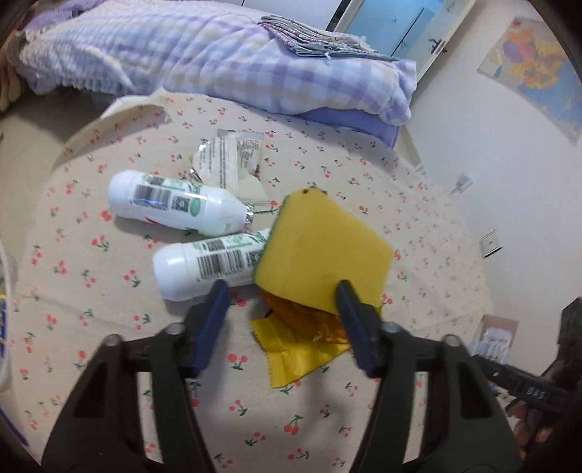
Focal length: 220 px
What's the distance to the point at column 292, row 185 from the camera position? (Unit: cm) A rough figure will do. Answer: Around 24 cm.
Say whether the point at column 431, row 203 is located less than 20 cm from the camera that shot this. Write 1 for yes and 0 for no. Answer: 0
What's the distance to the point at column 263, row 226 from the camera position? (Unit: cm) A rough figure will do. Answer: Around 20 cm.
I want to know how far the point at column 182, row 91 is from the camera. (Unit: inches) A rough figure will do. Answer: Around 12 in.
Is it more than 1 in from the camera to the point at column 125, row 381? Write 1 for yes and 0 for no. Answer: 1
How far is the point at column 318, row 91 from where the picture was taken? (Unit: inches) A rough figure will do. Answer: Around 10 in.
